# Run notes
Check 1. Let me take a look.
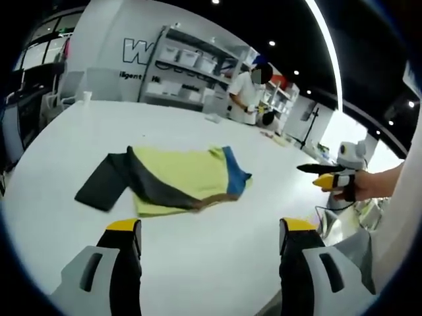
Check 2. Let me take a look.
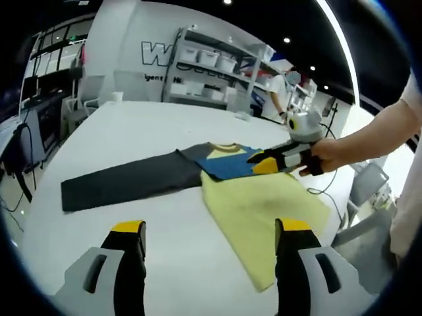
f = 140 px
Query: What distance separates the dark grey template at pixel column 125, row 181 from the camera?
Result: 9.4 inches
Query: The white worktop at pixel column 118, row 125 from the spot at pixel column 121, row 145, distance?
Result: 6.8 inches
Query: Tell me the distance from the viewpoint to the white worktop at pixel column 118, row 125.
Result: 17.6 inches
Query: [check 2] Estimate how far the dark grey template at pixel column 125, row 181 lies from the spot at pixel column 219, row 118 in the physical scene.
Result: 29.9 inches
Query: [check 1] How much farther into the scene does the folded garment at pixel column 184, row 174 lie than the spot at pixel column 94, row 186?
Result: 6.2 inches
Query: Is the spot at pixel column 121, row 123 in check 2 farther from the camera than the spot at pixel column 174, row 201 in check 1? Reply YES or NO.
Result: YES
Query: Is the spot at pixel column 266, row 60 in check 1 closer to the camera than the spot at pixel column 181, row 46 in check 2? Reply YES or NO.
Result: NO
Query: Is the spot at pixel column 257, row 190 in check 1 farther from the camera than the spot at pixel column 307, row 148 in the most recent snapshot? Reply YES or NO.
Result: YES
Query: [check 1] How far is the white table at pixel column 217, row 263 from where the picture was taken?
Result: 7.1 inches
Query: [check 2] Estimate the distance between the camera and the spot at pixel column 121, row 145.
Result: 13.5 inches
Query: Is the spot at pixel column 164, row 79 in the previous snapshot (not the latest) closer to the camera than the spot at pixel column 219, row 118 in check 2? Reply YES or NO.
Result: NO
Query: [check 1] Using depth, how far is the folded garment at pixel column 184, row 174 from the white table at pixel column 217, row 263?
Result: 9.3 inches
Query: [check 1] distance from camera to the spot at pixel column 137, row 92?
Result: 81.5 inches
